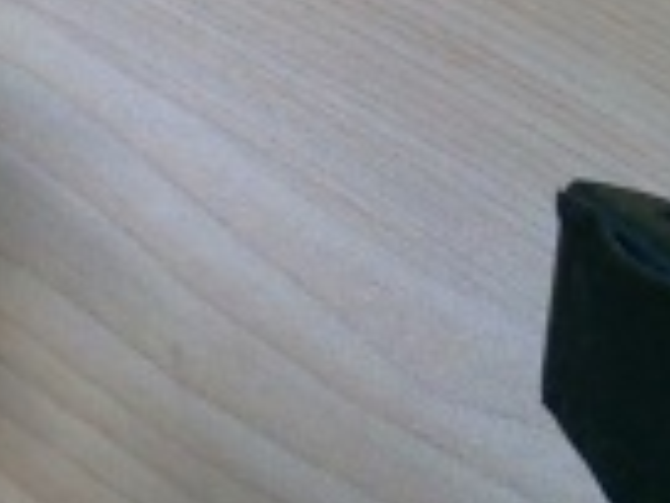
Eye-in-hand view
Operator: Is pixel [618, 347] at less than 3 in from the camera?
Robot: No
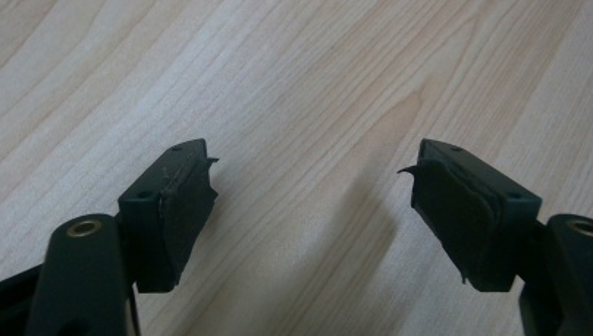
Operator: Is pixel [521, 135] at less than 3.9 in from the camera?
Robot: No
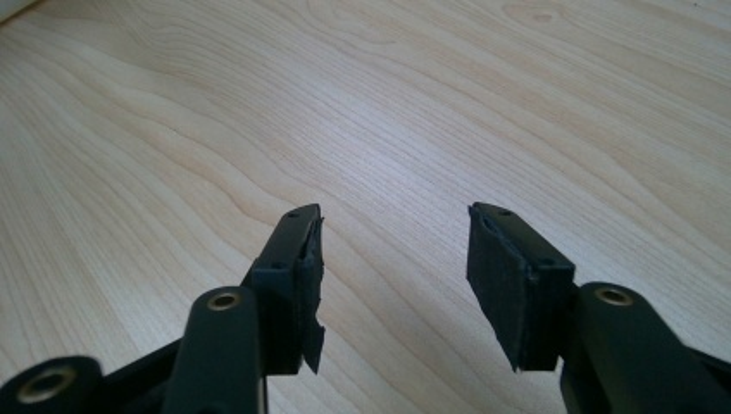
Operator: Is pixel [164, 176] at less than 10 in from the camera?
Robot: Yes
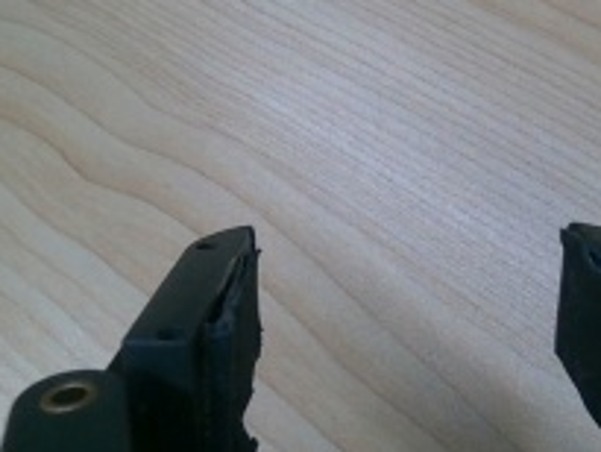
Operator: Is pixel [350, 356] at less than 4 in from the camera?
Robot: No
